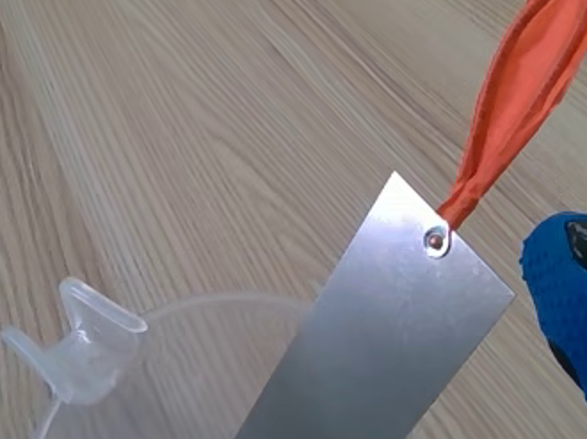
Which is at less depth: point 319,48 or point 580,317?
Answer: Point 580,317
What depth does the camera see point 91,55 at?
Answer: 432 mm
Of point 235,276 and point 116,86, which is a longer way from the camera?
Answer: Point 116,86
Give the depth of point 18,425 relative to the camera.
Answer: 280 mm
